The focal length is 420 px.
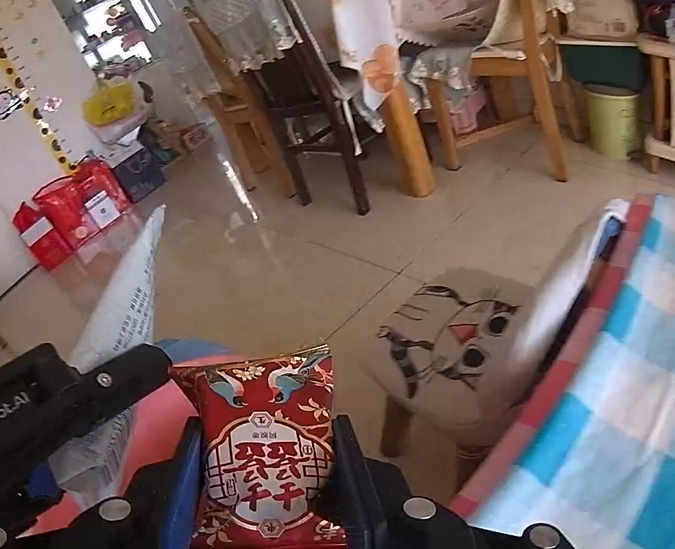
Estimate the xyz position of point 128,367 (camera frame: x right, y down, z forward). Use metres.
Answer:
(-0.072, 0.031, 0.130)

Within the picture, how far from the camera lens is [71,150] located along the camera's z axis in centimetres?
255.4

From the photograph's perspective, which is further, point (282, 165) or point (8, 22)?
point (8, 22)

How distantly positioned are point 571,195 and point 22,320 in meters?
2.693

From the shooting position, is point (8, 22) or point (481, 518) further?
point (8, 22)

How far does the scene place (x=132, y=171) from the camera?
105.96 inches

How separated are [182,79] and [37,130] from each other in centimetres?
168.3

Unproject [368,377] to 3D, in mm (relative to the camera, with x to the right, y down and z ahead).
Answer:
(68, 219, 887)

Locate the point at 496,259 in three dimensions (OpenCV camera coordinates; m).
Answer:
(0.416, -0.046, 1.052)

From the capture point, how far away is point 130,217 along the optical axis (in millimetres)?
2542

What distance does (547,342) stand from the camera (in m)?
0.270

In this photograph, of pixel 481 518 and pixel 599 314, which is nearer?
pixel 481 518

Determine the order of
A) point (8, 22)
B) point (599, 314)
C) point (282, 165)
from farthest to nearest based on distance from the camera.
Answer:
point (8, 22)
point (282, 165)
point (599, 314)

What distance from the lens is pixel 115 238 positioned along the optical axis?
2.343 metres

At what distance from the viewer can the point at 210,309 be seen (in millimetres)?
1321

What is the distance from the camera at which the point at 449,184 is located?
1.416 m

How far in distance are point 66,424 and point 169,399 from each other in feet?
0.647

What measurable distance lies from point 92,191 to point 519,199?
8.341 ft

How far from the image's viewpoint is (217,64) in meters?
1.355

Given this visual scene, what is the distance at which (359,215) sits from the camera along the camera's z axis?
143.7 centimetres

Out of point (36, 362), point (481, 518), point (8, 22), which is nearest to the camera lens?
point (36, 362)

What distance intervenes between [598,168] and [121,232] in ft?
8.244

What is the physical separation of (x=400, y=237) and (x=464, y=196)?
0.280 m
